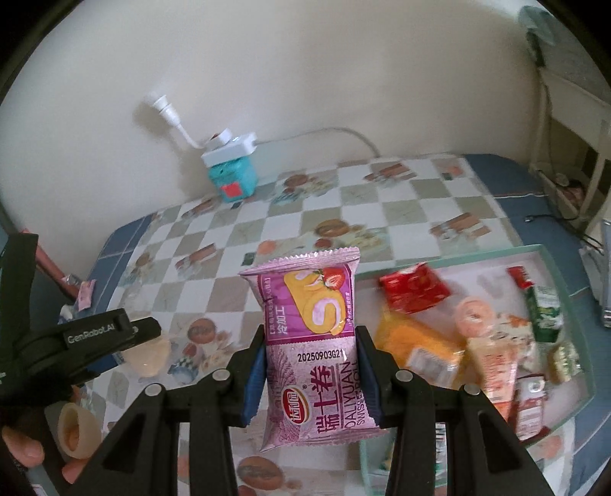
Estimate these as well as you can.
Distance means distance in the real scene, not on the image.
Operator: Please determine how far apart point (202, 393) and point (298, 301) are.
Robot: roughly 0.055 m
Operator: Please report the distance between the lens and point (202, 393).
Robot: roughly 0.064 m
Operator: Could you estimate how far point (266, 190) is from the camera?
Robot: roughly 0.477 m
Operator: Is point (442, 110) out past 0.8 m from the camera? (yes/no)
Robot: no
